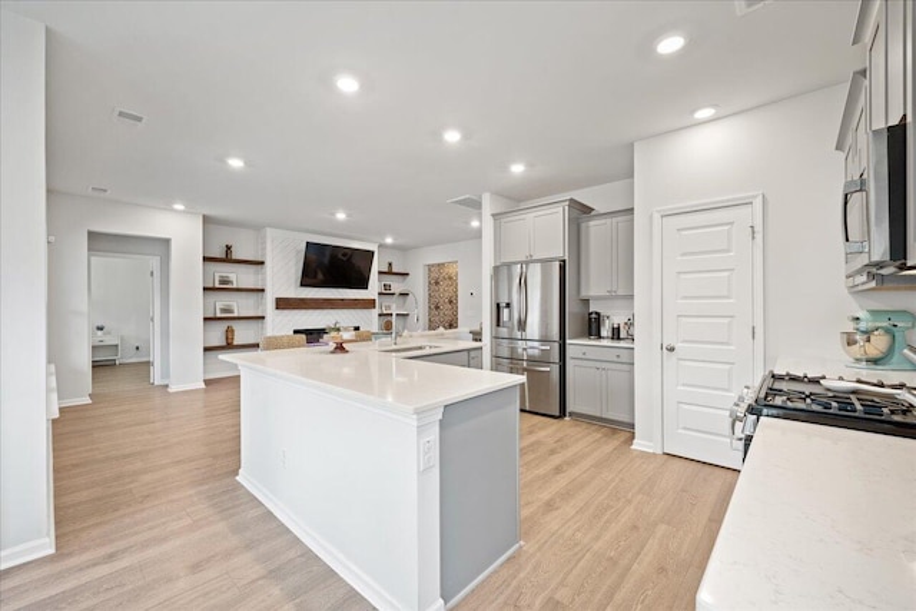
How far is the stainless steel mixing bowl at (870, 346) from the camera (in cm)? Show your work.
Edges: (842, 346), (893, 343)
Physical size ≈ 29.2 cm
Apparent size = sqrt((893 - 842)^2 + (346 - 343)^2) = 51 px
Focal length ≈ 400 px
Depth = focal length * physical size / apparent size = 400 * 29.2 / 51 = 229.0 cm
